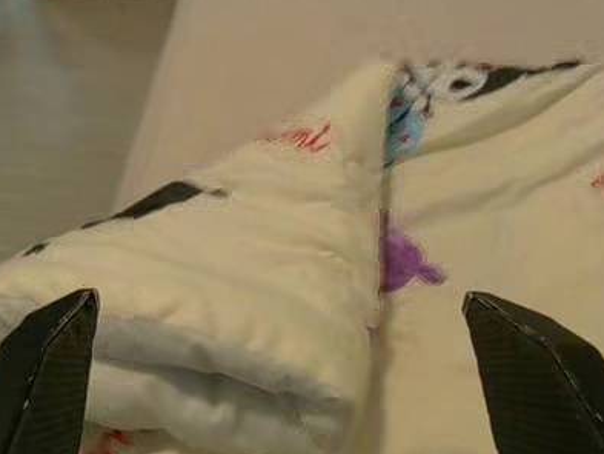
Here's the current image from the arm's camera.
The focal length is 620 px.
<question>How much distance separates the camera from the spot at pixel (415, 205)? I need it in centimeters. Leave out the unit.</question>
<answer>61.4</answer>
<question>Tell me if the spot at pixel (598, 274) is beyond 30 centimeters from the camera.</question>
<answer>yes</answer>
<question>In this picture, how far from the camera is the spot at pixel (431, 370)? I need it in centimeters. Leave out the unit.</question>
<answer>49.6</answer>
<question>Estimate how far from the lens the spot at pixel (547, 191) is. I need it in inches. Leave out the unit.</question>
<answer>24.8</answer>
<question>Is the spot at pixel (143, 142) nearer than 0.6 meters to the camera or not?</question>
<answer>no</answer>
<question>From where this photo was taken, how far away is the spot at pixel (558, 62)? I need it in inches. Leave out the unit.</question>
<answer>31.2</answer>
